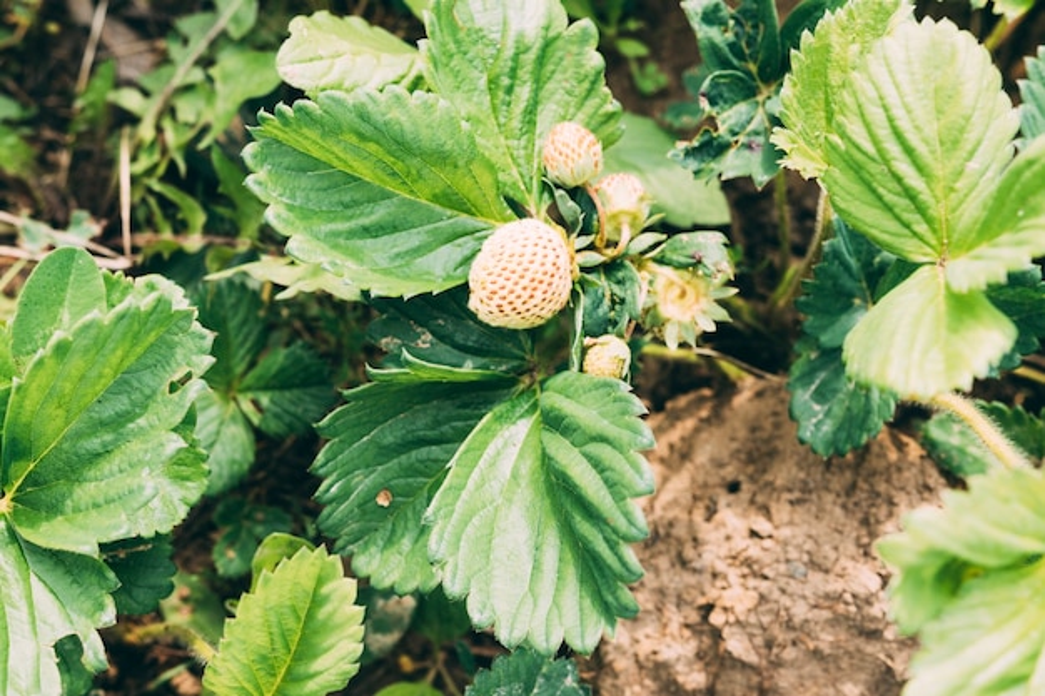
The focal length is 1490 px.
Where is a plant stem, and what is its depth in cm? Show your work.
Location: (982, 429)
Opposite edges: (937, 394), (1027, 468)
Span in the image = √((1027 − 937)² + (468 − 394)²) = 117 px
Actual span ≈ 2.5 cm
Distance = focal length × actual span / span in the image = 1490 × 2.5 / 117 = 31.8 cm
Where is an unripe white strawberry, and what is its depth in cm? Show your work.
Location: (521, 276)
Opposite edges: (484, 321), (556, 229)
Span in the image = √((556 − 484)² + (321 − 229)²) = 117 px
Actual span ≈ 2.6 cm
Distance = focal length × actual span / span in the image = 1490 × 2.6 / 117 = 33.1 cm
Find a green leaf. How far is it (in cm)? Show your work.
Location: (546, 513)
Opposite edges: (509, 646), (583, 376)
Span in the image = √((583 − 509)² + (646 − 376)²) = 280 px
Actual span ≈ 6.2 cm
Distance = focal length × actual span / span in the image = 1490 × 6.2 / 280 = 33.0 cm
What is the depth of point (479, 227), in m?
0.350
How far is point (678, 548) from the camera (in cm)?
39.5
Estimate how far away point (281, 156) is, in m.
0.338
